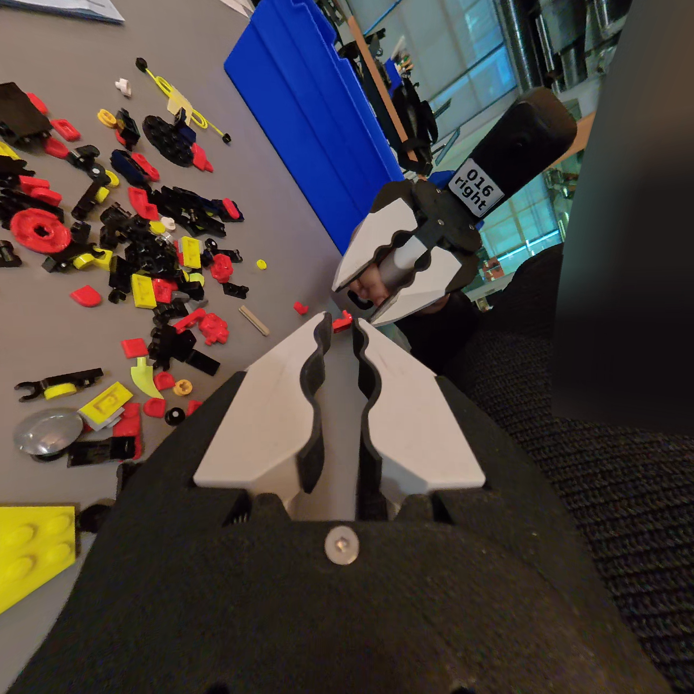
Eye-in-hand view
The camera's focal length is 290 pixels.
Compare the depth of the point at (455, 121) and the point at (505, 663). Which is farther? Reply in plain English.
Answer: That's the point at (455, 121).
is the camera less than 6 inches away from the point at (377, 161)
Answer: no
The point at (333, 368) is how far from the camera in inches? Reply in plain English.
Answer: 10.6 inches.
Could you figure out which of the point at (161, 299) and the point at (8, 500) is farther away? Reply in plain English.
Answer: That's the point at (161, 299).
How far from the camera would you say the point at (123, 336) is in inches? Reply in plain English.
Answer: Looks like 5.1 inches.
